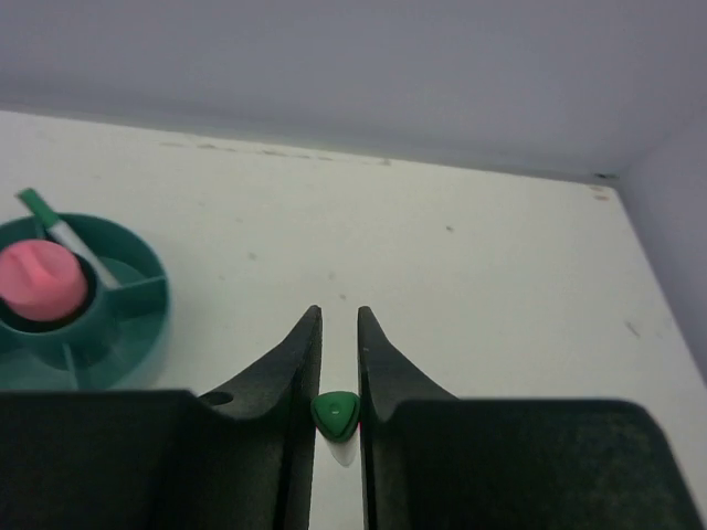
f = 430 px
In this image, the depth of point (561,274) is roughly 607 millimetres.
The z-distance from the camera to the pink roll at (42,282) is 242 millimetres.
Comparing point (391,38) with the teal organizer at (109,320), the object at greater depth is point (391,38).
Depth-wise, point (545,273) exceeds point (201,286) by 164 millimetres.
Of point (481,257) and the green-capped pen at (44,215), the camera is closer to the green-capped pen at (44,215).
